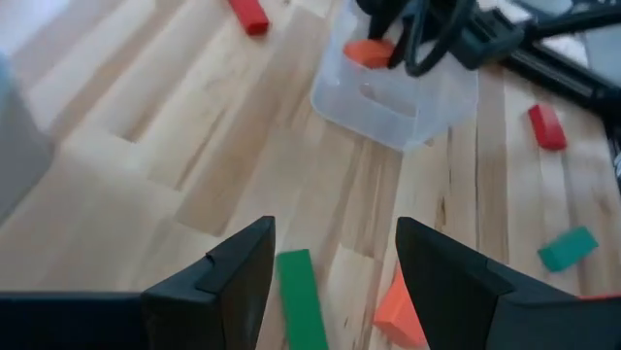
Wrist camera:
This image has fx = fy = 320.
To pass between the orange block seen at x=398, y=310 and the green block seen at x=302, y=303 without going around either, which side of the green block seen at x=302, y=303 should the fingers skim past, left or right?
right

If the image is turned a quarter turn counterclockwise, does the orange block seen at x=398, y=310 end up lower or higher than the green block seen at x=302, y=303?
higher

